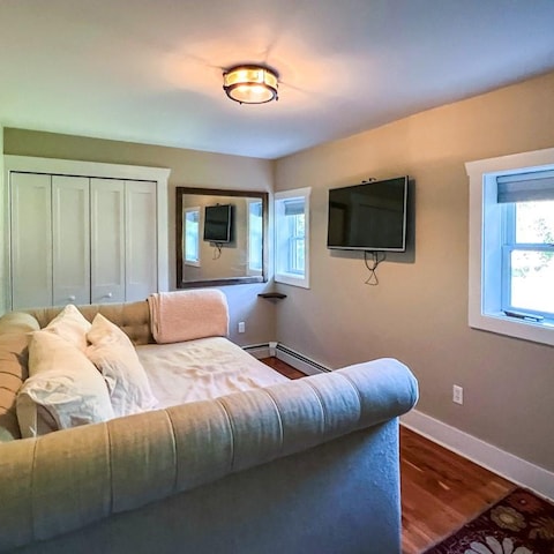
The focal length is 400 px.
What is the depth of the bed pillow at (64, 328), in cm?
213.7
